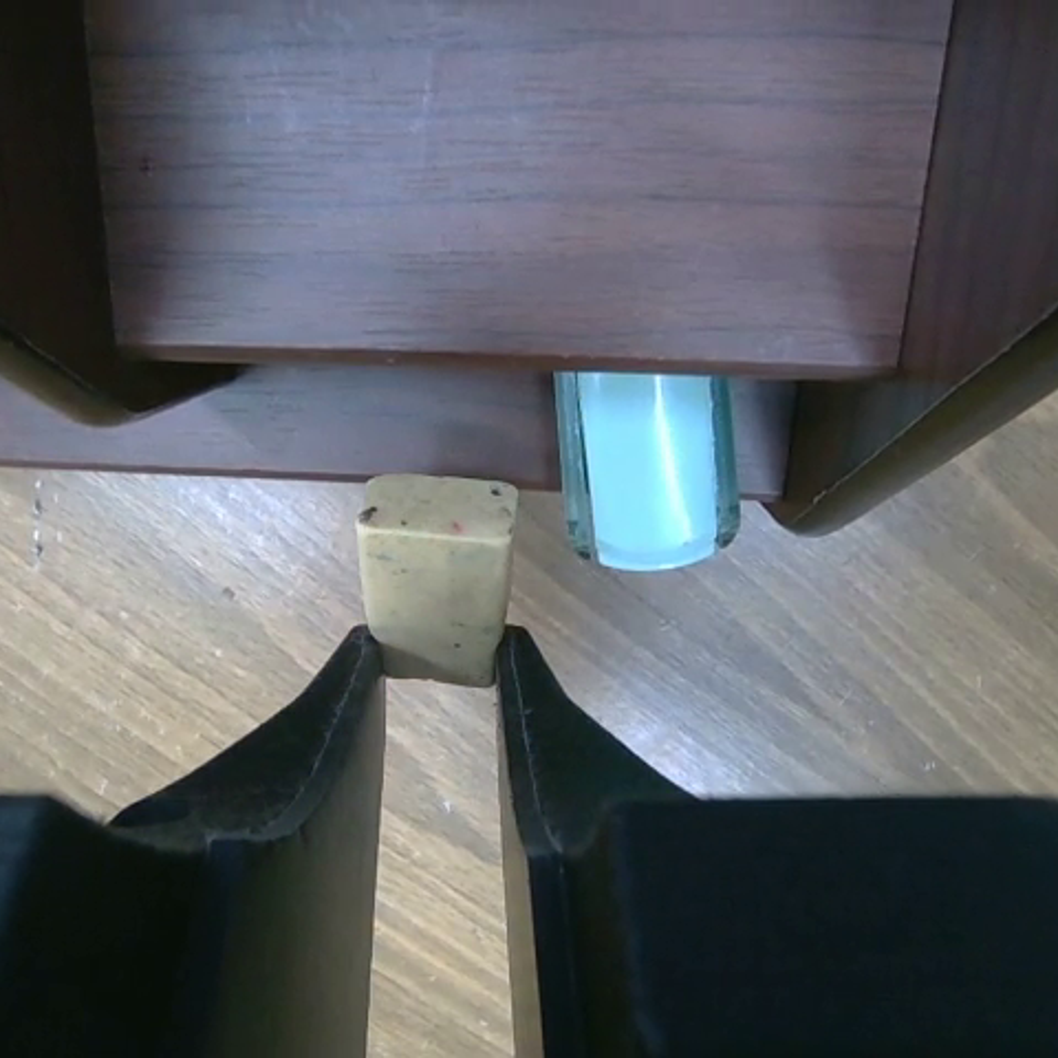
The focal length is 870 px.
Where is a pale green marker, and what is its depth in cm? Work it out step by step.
Position in the image: (649, 468)
Endpoints: (563, 476), (734, 462)
Size in pixels = sqrt((734 - 563)^2 + (476 - 462)^2) = 172 px
True size ≈ 2.6 cm
Distance from the camera = focal length * true size / size in pixels = 870 * 2.6 / 172 = 13.2 cm
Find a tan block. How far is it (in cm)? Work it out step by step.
Position in the image: (439, 578)
Endpoints: (360, 573), (510, 585)
Size in pixels = sqrt((510 - 360)^2 + (585 - 573)^2) = 150 px
True size ≈ 2.2 cm
Distance from the camera = focal length * true size / size in pixels = 870 * 2.2 / 150 = 12.8 cm
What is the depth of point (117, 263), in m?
0.101
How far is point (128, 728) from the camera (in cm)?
21.8
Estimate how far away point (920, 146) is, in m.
0.089
